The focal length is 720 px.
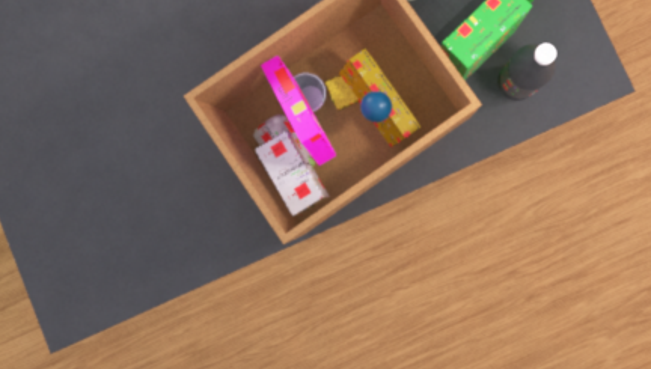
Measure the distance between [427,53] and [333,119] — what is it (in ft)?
0.81

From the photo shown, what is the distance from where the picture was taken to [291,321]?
91.64 inches

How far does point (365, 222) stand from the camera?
7.557 ft

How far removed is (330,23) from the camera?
4.304 ft

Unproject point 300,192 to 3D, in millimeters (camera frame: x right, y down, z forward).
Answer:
(-43, 12, 1277)

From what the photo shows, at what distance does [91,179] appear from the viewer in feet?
4.83

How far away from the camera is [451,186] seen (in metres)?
2.27

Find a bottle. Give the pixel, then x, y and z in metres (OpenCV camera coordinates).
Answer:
[526,71], at (0.335, -0.187, 1.161)

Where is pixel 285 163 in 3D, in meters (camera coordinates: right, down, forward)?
(-0.070, -0.038, 1.282)

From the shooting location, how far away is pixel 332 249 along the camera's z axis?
2315 mm

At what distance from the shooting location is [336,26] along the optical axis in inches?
53.40

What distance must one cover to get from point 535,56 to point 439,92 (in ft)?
1.05

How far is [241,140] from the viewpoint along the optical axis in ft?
4.57

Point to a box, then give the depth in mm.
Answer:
(485, 29), 1171 mm
